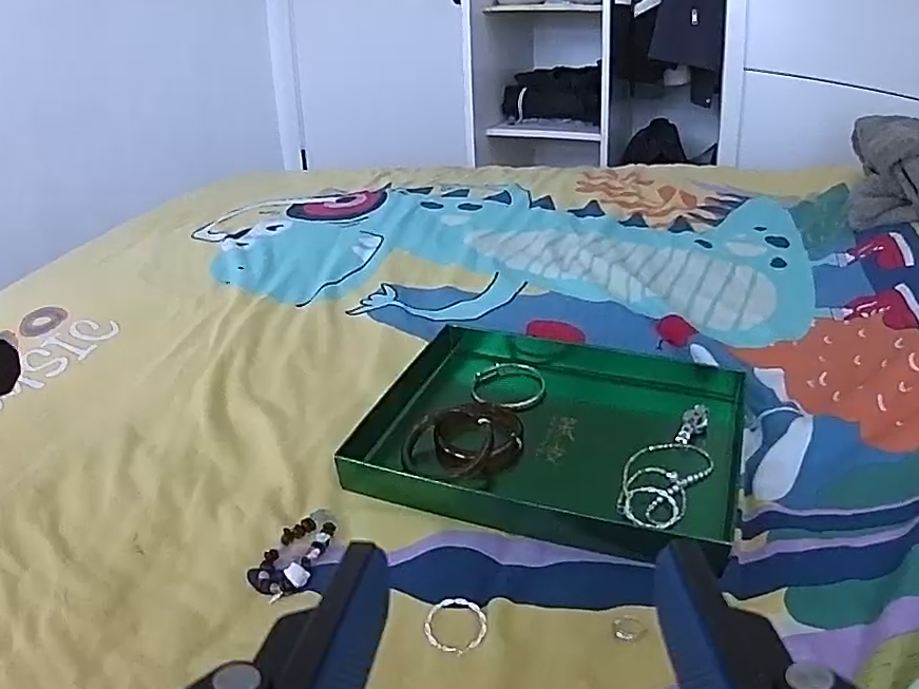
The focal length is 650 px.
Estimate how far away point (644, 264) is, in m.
0.840
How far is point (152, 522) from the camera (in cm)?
45.9
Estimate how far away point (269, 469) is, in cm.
52.1
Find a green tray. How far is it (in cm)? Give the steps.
Position in the image: (611, 402)
Edges: (373, 408), (736, 474)
Apparent span = √((736 - 373)² + (474 - 408)²) = 369 px
Actual span ≈ 31.0 cm
Depth = focal length × actual span / apparent span = 650 × 31.0 / 369 = 54.6 cm
